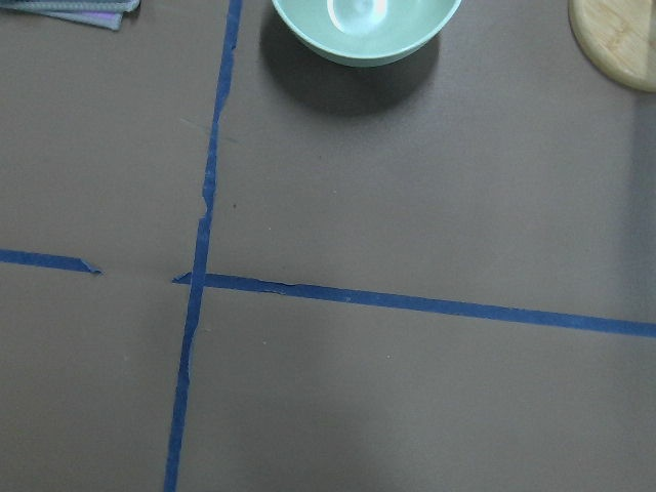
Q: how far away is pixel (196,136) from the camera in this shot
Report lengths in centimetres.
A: 36 centimeters or so.
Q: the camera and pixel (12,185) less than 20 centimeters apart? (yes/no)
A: no
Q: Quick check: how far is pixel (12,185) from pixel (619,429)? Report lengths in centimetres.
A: Somewhere around 49 centimeters.
